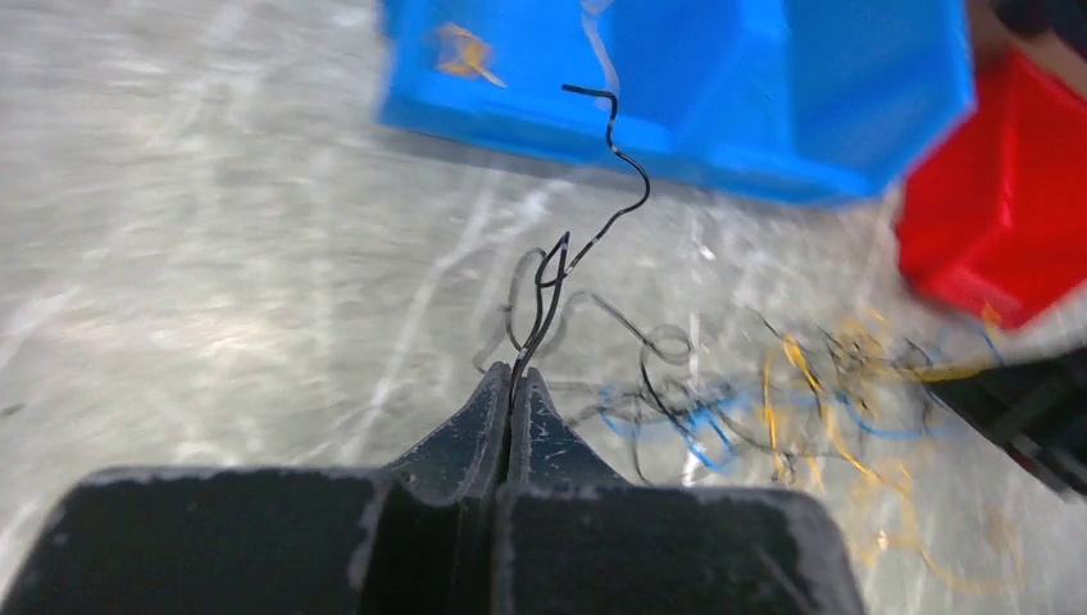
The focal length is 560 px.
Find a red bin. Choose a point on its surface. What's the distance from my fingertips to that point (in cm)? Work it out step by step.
Where the fingertips would meet: at (519, 376), depth: about 14.9 cm
Red bin: at (994, 212), depth: about 36.7 cm
Forward = object depth - fingertip depth = 36.7 - 14.9 = 21.8 cm
Right of the fingertips: about 30.9 cm
Down from the fingertips: about -8.4 cm
Straight-line distance = sqrt(forward^2 + right^2 + down^2) = sqrt(21.8^2 + 30.9^2 + (-8.4)^2) = 38.7 cm
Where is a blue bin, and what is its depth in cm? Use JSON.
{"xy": [790, 96], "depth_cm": 39.9}
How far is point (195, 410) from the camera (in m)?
0.232
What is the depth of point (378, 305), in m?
0.267
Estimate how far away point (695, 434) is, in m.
0.334
